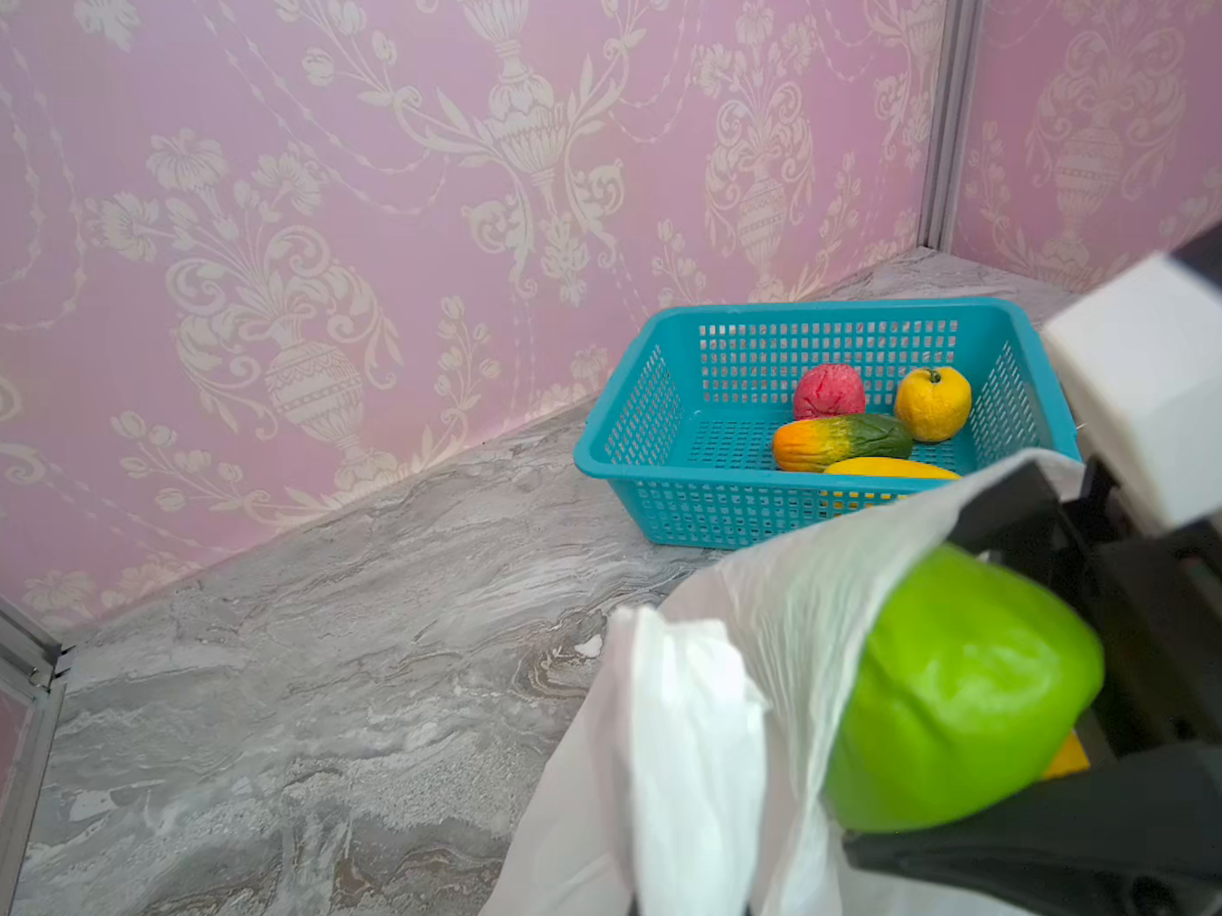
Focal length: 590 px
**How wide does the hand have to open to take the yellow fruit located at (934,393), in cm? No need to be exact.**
7 cm

